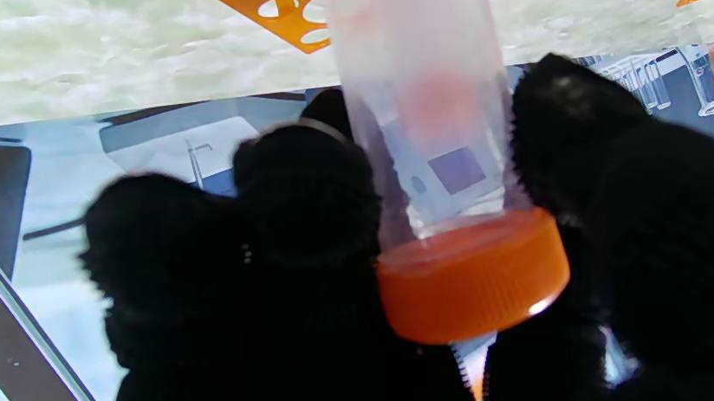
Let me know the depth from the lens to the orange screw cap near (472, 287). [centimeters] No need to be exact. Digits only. 8
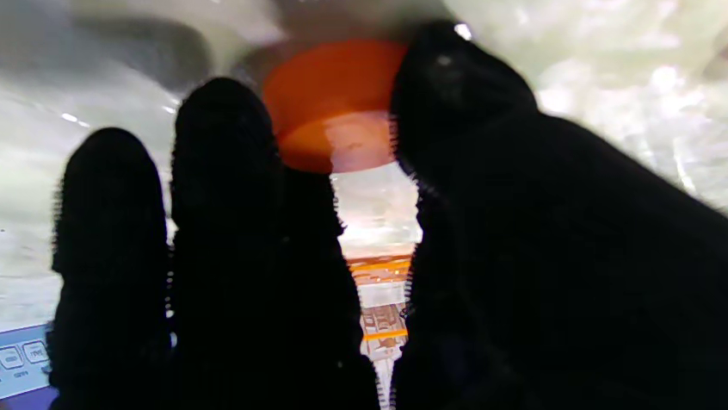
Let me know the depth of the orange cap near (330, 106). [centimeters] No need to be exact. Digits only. 9
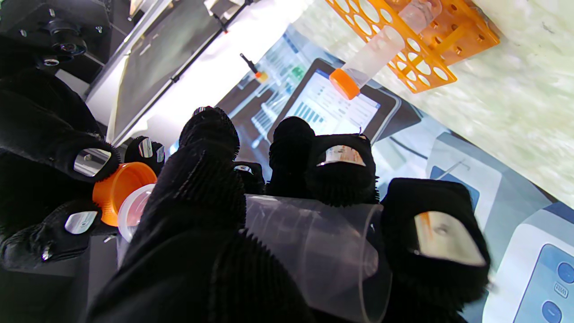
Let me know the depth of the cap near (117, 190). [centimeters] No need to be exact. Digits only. 12
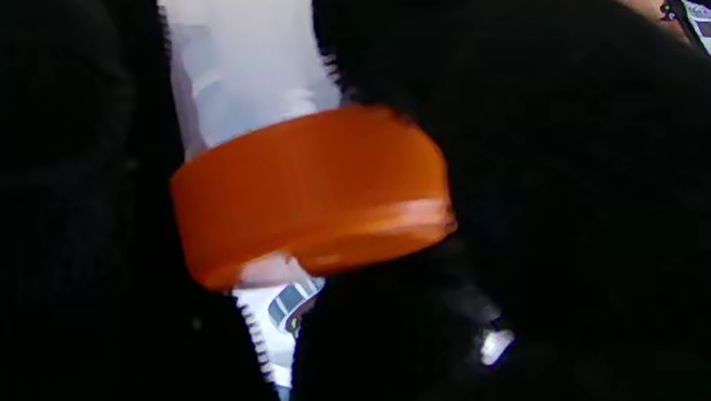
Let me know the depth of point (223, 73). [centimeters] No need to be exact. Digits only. 10
